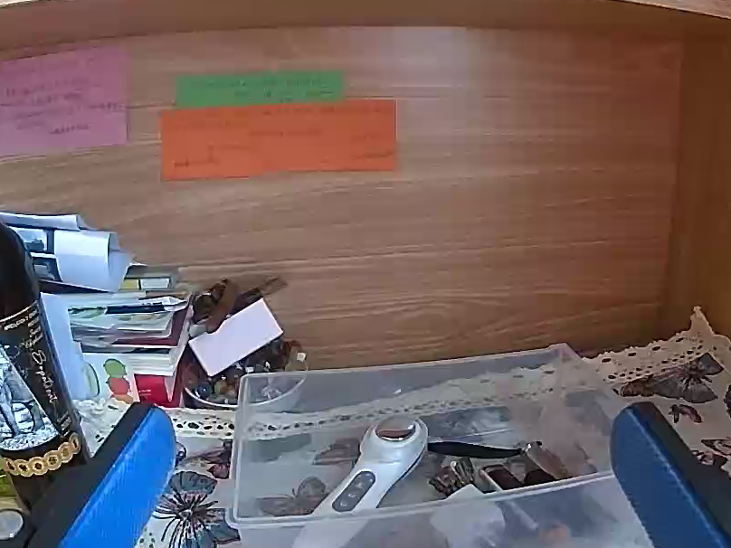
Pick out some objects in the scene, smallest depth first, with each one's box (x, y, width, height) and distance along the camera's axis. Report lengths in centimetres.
1. green sticky note: [176, 70, 169, 39], 45.3 cm
2. orange sticky note: [160, 99, 237, 81], 48.2 cm

